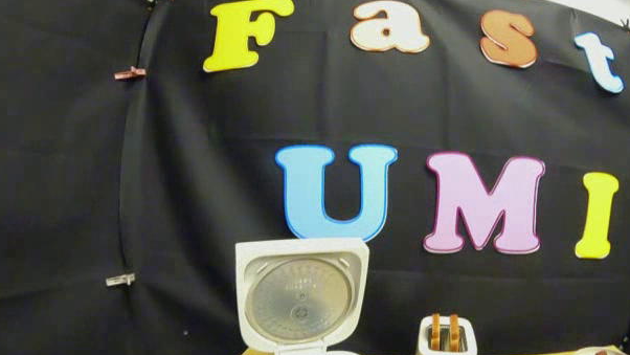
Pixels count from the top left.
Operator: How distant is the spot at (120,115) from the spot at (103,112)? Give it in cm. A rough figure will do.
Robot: approx 8 centimetres
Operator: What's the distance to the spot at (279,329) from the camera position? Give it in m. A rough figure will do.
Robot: Roughly 0.56 metres.
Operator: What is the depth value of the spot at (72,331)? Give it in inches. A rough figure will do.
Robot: 25 inches.
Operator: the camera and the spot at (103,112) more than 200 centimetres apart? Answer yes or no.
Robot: no
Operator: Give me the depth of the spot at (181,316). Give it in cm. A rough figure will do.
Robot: Roughly 93 centimetres.
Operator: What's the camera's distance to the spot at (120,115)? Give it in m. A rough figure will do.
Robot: That's 0.96 metres.
